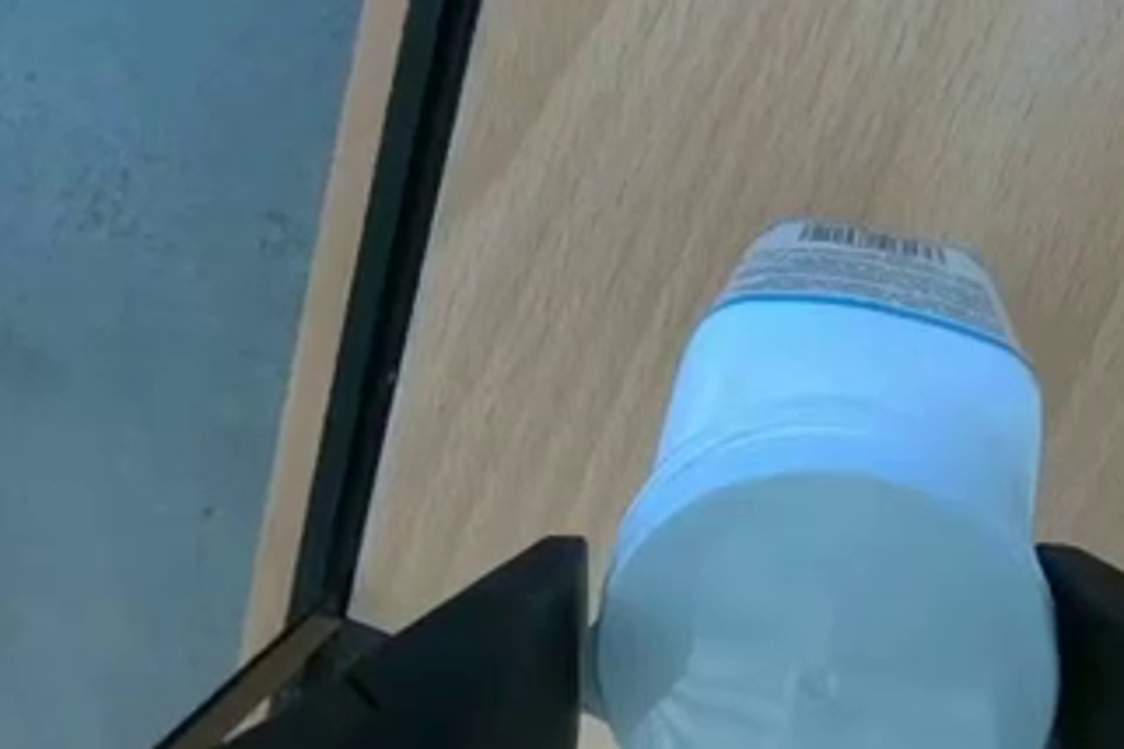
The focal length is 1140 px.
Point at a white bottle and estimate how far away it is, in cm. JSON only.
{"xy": [828, 645], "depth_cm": 8.6}
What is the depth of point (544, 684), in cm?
8.3
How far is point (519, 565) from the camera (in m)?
0.096
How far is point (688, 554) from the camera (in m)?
0.087
